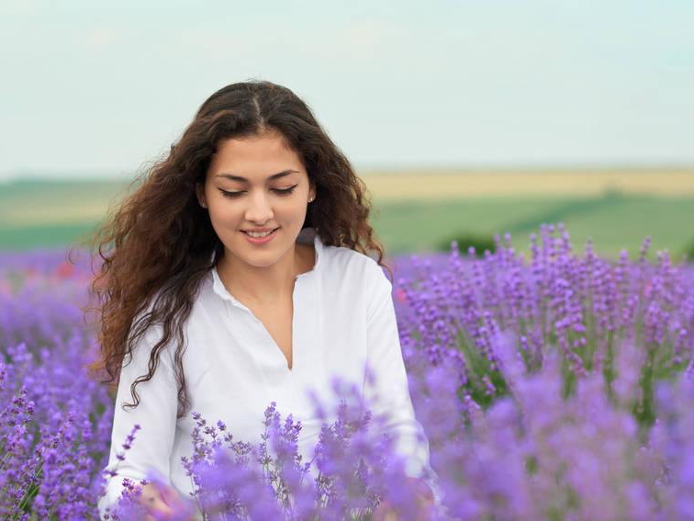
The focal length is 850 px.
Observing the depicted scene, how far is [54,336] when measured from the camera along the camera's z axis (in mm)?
4068

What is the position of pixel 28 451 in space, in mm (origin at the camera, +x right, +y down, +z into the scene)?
(-906, 545, 2488)

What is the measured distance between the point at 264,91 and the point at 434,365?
110cm

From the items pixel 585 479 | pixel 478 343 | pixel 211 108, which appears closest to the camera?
pixel 585 479

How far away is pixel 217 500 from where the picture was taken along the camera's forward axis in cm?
153

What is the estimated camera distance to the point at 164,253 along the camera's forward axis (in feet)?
7.91

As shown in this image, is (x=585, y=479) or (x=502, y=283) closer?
(x=585, y=479)

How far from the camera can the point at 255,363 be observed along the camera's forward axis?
2.23 m

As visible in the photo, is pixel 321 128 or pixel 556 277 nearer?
pixel 321 128

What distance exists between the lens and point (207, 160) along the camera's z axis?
2266mm

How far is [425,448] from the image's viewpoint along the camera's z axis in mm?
2020

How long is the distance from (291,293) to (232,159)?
1.43 ft

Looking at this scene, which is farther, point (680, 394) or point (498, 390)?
point (498, 390)

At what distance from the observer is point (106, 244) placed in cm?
280

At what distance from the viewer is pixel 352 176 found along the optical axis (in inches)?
101

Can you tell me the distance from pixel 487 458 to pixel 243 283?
1.36 m

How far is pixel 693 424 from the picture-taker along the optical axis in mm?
1281

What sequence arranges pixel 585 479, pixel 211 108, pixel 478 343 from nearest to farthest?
pixel 585 479 < pixel 211 108 < pixel 478 343

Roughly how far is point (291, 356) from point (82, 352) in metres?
1.82

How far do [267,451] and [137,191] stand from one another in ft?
2.82

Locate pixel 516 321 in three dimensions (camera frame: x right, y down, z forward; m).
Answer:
(0.60, 0.21, 2.99)

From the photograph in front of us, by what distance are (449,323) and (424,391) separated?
973mm

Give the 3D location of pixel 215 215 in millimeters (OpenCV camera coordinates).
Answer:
(-334, -115, 2192)
